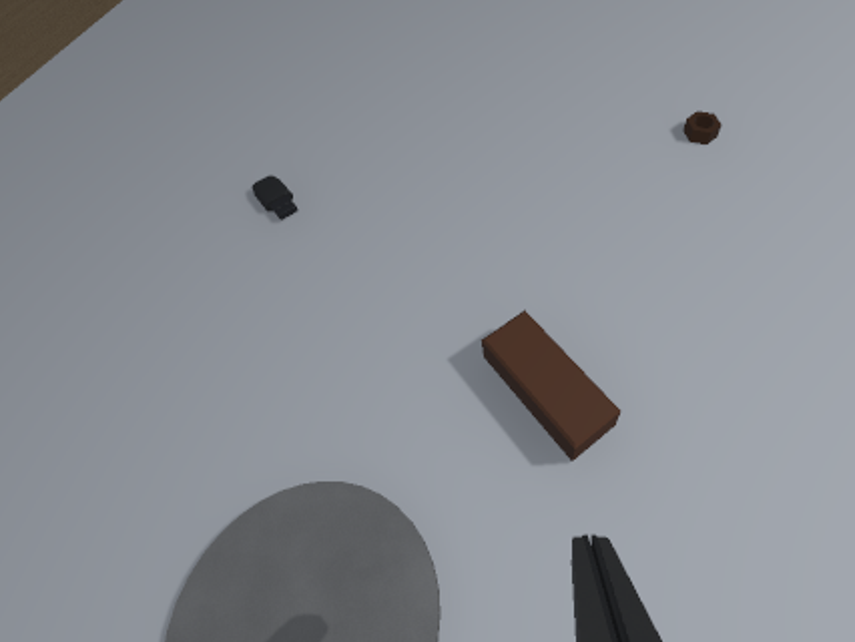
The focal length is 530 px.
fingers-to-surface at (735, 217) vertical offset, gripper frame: up: 6.5 cm
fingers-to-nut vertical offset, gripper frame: up: 12.2 cm
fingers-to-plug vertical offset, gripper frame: up: 7.7 cm
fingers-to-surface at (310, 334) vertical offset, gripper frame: up: 0.8 cm
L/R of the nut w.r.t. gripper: right
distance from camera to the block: 23.6 cm
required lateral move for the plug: left
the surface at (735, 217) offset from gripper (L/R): right: 12.0 cm
